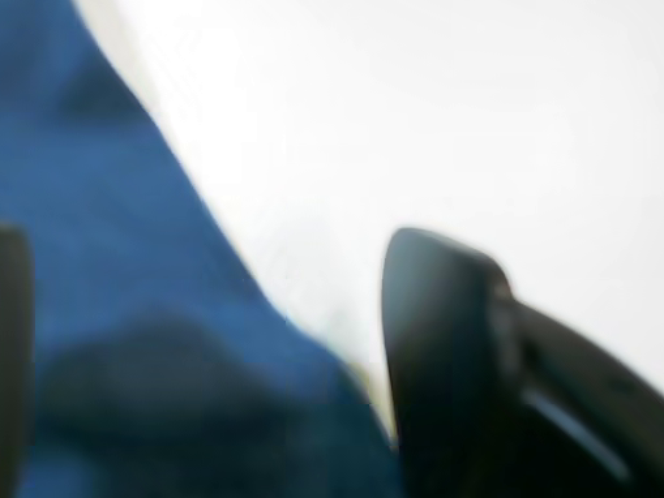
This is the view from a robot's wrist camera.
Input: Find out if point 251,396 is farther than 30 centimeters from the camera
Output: no
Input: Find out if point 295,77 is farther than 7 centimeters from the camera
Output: yes
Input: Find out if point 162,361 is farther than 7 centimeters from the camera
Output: yes
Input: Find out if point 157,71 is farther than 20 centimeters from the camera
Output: no
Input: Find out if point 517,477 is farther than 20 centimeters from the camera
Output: no
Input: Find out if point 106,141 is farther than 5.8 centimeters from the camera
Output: yes
